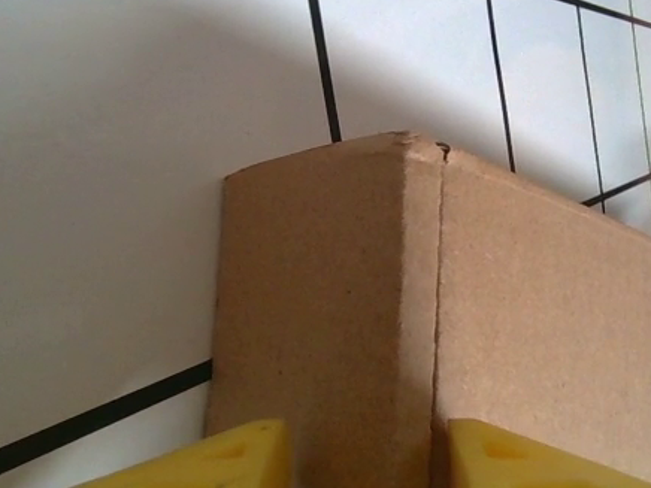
what sideways move puts the gripper in line with the cardboard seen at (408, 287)? Reply in plain English.
From here, 0.7 cm to the right.
how far till the fingertips are even with the cardboard
Reply in plain English.
0.6 cm forward.
camera view, up or down, to get the fingers pointed at the cardboard
Reply in plain English.
Move up in the image.
